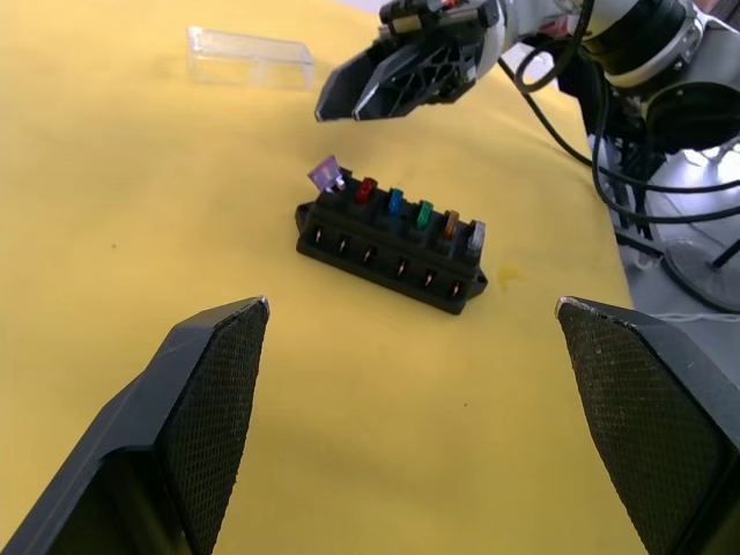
For pixel (468, 230) versus pixel (465, 414), the deeper object is pixel (468, 230).
The range from the camera to pixel (419, 305) is 24.7 cm.
The estimated distance from pixel (465, 414) to pixel (468, 230) is 9.8 cm.
The camera sees pixel (720, 382) at a depth of 6.5 cm.
The estimated depth of pixel (689, 29) from the camera is 30.0 cm.
The camera sees pixel (561, 60) at a depth of 31.9 cm.
